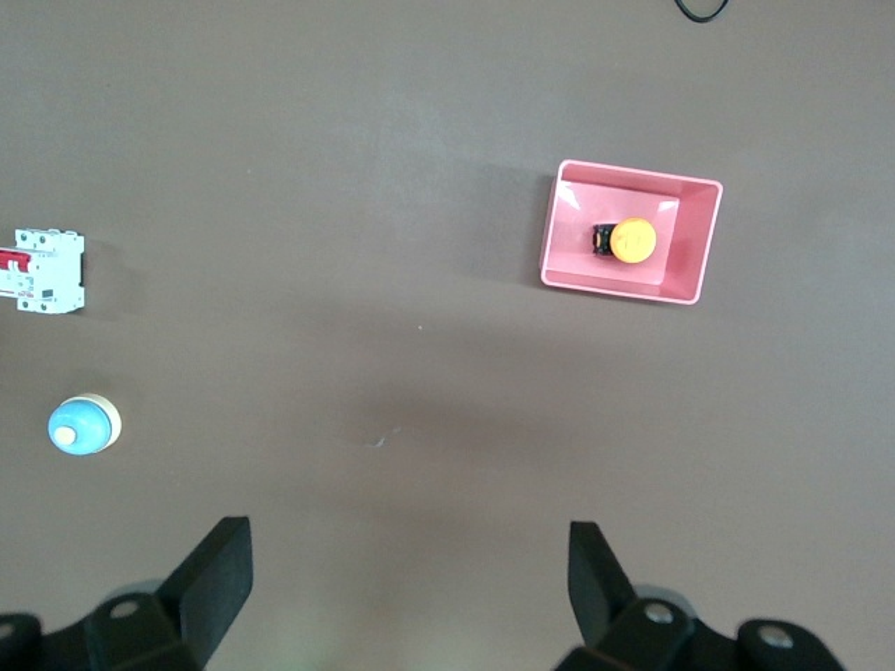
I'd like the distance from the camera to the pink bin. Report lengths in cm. Approximately 53.5 centimetres.
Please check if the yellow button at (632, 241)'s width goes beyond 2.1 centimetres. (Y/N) Y.
